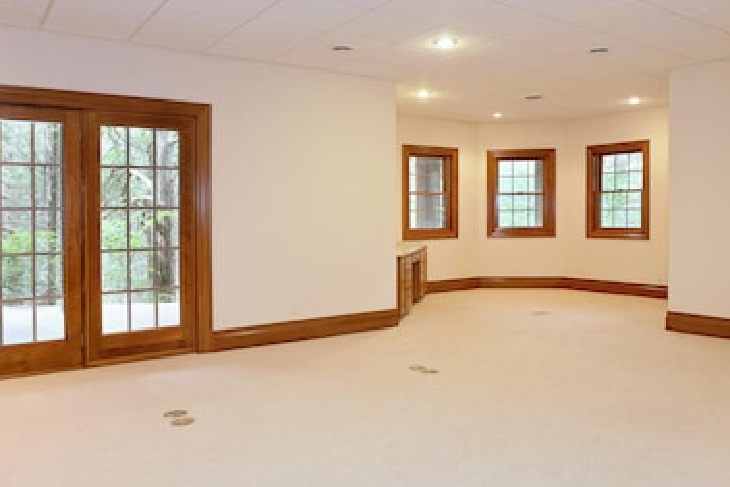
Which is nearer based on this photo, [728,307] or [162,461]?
[162,461]

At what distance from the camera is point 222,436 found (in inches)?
141

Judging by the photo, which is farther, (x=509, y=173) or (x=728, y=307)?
(x=509, y=173)

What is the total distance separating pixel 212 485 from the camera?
2959mm

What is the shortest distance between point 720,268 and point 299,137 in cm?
423

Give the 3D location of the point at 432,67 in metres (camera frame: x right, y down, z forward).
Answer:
(0.67, -1.72, 5.89)

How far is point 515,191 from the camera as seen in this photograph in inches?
382

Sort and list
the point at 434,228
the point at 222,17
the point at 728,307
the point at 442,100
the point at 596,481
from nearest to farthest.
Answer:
1. the point at 596,481
2. the point at 222,17
3. the point at 728,307
4. the point at 442,100
5. the point at 434,228

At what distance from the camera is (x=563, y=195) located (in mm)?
9480

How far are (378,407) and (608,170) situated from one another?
6546 mm

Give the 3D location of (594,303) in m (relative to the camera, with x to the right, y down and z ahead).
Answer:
(3.05, 0.78, 8.10)

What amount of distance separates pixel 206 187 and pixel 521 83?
11.6ft

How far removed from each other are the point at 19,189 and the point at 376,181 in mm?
3182

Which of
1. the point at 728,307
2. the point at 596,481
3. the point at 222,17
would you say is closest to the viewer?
the point at 596,481

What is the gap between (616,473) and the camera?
2.91 meters

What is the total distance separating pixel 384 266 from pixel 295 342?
1.30 m

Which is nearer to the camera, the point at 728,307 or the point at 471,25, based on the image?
the point at 471,25

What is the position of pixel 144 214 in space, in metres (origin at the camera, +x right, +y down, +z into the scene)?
(-1.85, -0.26, 5.41)

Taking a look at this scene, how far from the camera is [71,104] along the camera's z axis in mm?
5006

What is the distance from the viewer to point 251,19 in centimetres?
450

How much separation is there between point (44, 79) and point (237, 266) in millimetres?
2141

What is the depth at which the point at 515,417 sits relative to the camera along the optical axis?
3723 mm

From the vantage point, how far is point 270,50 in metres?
5.37
